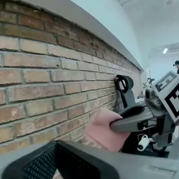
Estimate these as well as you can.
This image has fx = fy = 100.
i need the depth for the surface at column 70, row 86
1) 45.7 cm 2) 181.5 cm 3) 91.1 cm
1) 45.7 cm
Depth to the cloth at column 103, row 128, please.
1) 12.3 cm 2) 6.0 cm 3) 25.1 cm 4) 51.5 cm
3) 25.1 cm
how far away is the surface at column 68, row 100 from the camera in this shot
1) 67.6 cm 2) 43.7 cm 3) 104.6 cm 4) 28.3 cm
2) 43.7 cm
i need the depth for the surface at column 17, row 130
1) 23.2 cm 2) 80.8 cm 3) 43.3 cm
1) 23.2 cm
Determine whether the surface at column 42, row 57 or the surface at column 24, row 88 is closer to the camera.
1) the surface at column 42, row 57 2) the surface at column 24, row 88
2) the surface at column 24, row 88
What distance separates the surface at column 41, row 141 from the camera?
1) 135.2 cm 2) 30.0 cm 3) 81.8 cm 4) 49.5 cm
2) 30.0 cm
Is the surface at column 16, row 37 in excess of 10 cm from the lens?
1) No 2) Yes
2) Yes
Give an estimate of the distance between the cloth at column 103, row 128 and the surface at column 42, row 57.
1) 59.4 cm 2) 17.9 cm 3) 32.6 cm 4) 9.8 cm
3) 32.6 cm
